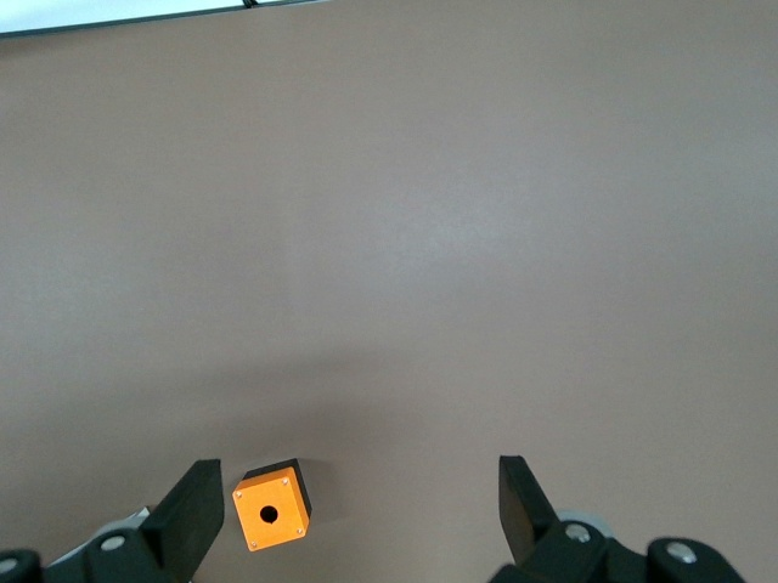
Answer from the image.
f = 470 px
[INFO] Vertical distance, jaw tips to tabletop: 465 mm.
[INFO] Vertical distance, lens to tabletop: 626 mm.
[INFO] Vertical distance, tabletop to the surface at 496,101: 0 mm.
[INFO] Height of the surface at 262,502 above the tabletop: 60 mm.
